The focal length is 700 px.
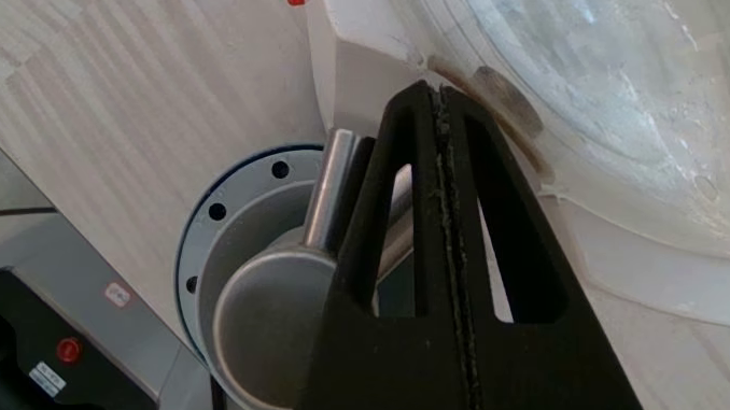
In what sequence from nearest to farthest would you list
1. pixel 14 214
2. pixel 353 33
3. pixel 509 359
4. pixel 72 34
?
pixel 509 359 < pixel 353 33 < pixel 72 34 < pixel 14 214

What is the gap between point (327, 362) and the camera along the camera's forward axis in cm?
7.9

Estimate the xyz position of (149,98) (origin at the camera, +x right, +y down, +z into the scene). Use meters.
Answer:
(-0.115, -0.057, 0.367)

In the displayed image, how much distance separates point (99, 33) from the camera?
1.203ft

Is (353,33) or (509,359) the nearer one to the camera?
(509,359)

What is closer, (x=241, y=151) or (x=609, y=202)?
(x=609, y=202)

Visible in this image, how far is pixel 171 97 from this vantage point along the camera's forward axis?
1.204ft

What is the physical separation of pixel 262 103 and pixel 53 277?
0.59 m

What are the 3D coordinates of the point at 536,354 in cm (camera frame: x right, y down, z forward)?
(1.9, 1.7, 8.1)

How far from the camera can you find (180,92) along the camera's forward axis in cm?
36.7

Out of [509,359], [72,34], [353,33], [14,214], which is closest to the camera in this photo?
[509,359]

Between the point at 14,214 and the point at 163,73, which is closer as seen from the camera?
the point at 163,73

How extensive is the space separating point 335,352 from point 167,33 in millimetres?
324

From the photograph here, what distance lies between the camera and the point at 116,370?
865 mm

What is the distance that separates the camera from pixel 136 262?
0.36 meters

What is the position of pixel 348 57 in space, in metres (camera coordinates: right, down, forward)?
(-0.003, -0.029, 0.133)

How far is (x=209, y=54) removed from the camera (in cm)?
36.8

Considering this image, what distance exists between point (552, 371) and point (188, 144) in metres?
0.31

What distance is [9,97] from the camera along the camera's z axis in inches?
14.39

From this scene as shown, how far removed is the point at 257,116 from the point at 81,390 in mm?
638

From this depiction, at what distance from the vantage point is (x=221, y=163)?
0.37m

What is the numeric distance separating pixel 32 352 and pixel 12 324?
0.04 metres

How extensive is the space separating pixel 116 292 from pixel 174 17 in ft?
1.86
